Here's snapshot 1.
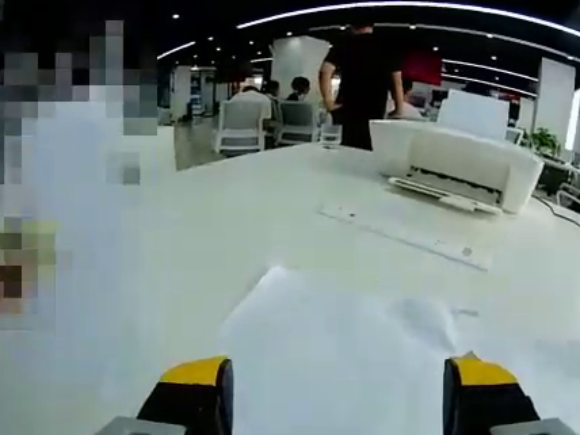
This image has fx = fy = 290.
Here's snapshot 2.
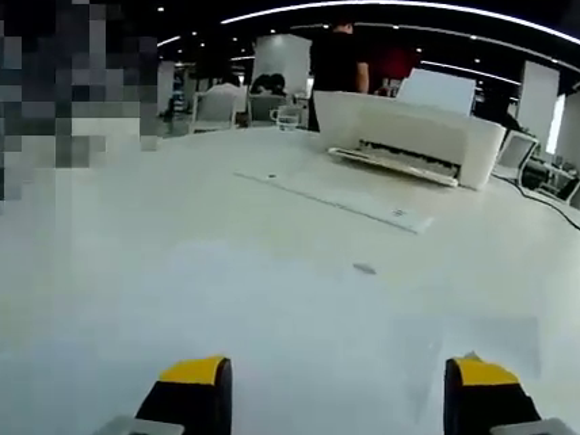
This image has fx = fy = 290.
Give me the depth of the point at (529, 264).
22.4cm
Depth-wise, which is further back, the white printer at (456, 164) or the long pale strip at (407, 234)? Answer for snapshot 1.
the white printer
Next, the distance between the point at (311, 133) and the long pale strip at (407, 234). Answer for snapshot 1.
265.9cm
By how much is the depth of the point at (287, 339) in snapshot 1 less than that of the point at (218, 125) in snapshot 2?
241.5cm
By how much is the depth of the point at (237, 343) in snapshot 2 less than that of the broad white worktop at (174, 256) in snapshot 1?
20.6cm
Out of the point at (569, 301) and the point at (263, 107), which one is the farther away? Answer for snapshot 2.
the point at (263, 107)
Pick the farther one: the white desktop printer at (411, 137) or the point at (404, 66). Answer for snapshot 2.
the point at (404, 66)
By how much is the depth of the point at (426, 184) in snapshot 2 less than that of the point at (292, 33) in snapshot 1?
455.7cm
